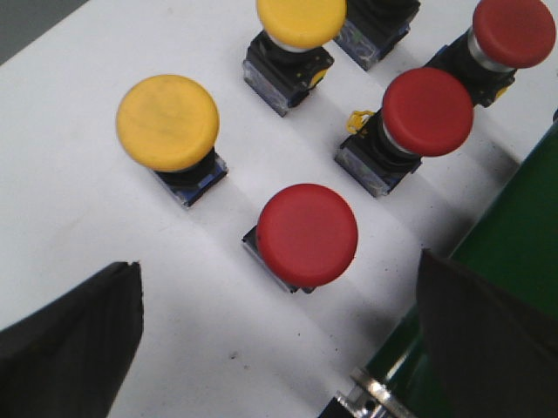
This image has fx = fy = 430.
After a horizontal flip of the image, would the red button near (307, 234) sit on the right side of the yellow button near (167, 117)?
No.
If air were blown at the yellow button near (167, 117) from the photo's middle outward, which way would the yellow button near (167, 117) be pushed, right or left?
Left.
